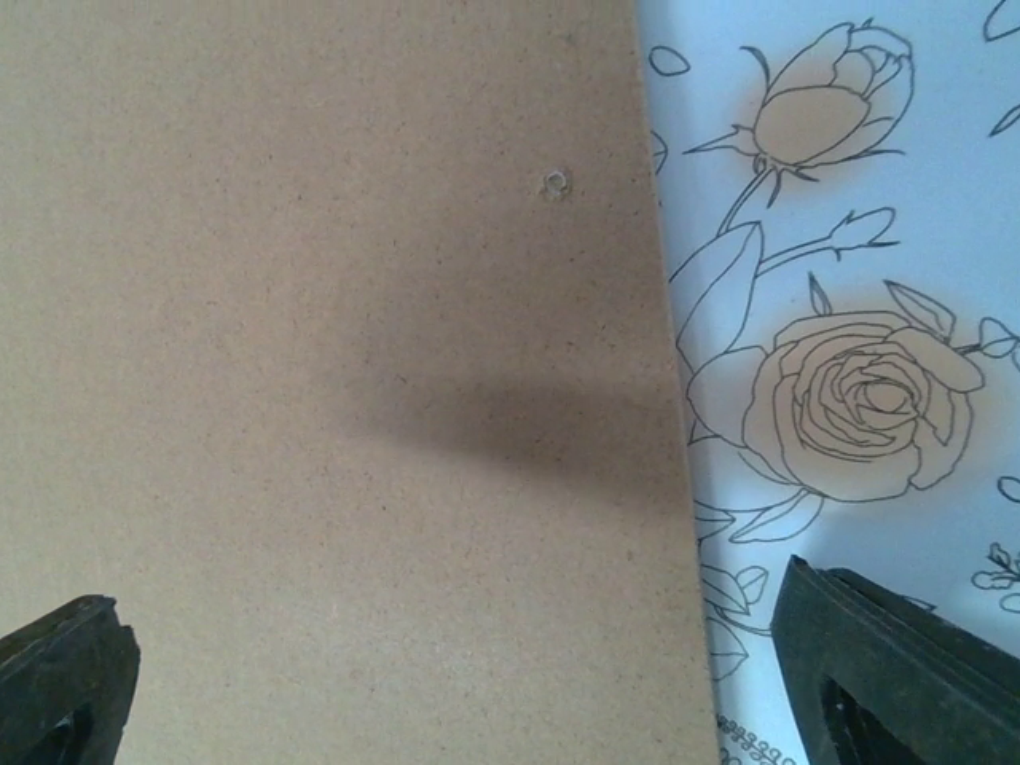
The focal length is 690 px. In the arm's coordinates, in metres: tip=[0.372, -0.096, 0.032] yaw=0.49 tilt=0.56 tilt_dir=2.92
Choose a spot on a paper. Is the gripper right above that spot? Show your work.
Paper: pixel (883, 144)
Spot straight below the gripper: (517, 578)
Gap right in the image ≈ 0.050 m
Gap up in the image ≈ 0.064 m
Image right, in the arm's axes = (cos(yaw), sin(yaw)) = (cos(0.49), sin(0.49)) = (0.882, 0.471)
Image up, in the arm's axes = (-sin(yaw), cos(yaw)) = (-0.471, 0.882)
Move = gap right × image right + gap up × image up = 0.050 × (0.882, 0.471) + 0.064 × (-0.471, 0.882) = (0.014, 0.080) m
New position = tip + move = (0.372, -0.096) + (0.014, 0.080) = (0.386, -0.016) m
Length of the move = √(0.014² + 0.080²) = 0.081 m
Lined up (within 0.02 m)? 0.081 ≥ 0.02, so no
